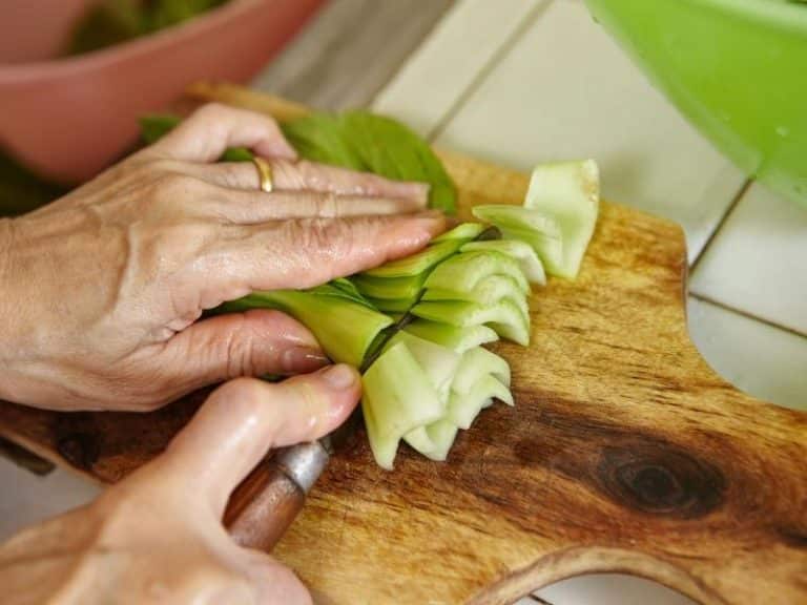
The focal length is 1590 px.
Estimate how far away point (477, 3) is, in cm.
89.5
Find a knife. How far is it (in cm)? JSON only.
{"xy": [296, 466], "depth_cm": 62.2}
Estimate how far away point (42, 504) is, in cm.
70.6
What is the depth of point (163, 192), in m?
0.68
